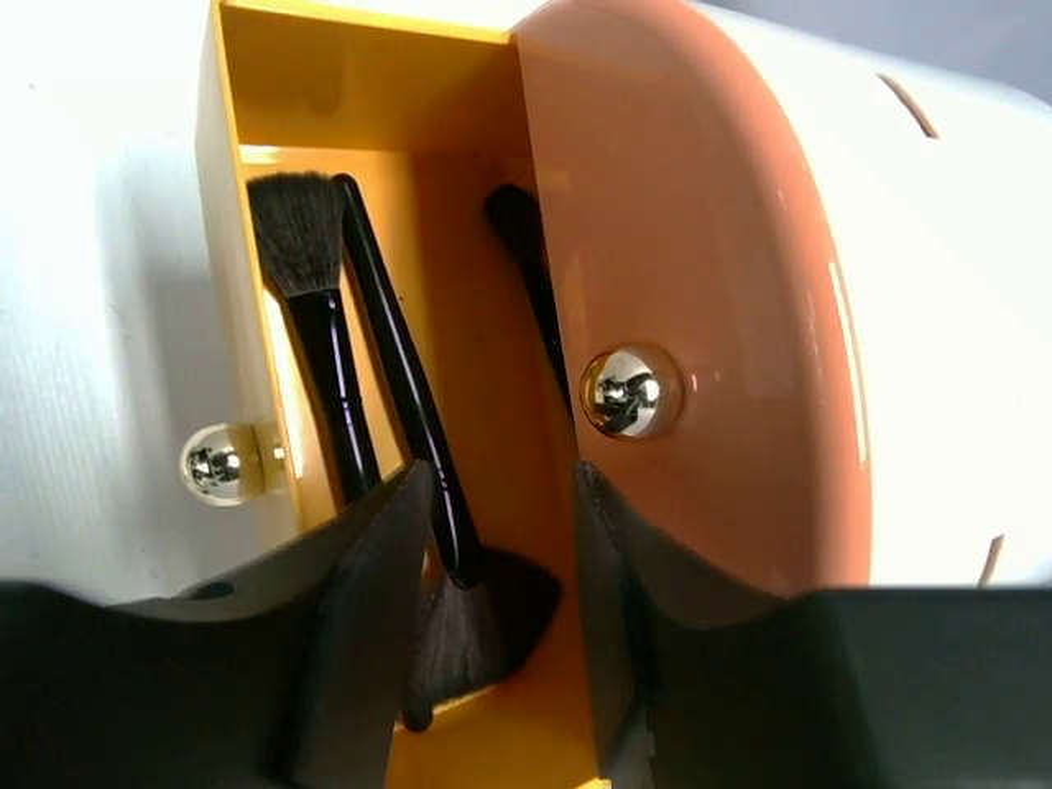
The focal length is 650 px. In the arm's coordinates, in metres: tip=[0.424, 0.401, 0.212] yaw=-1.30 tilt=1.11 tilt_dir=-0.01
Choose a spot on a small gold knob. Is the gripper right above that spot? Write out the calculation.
Small gold knob: at (630, 393)
Spot straight below the gripper: (385, 483)
Error right in the image ≈ 0.019 m
Error up in the image ≈ 0.017 m
Image right, in the arm's axes = (cos(yaw), sin(yaw)) = (cos(-1.30), sin(-1.30)) = (0.267, -0.964)
Image up, in the arm's axes = (-sin(yaw), cos(yaw)) = (0.964, 0.267)
Move = error right · image right + error up · image up = 0.019 · (0.267, -0.964) + 0.017 · (0.964, 0.267) = (0.021, -0.014) m
Target = tip + move = (0.424, 0.401) + (0.021, -0.014) = (0.445, 0.387) m
Length of the move = √(0.021² + (-0.014)²) = 0.025 m
Lined up (within 0.02 m)? 0.025 ≥ 0.02, so no
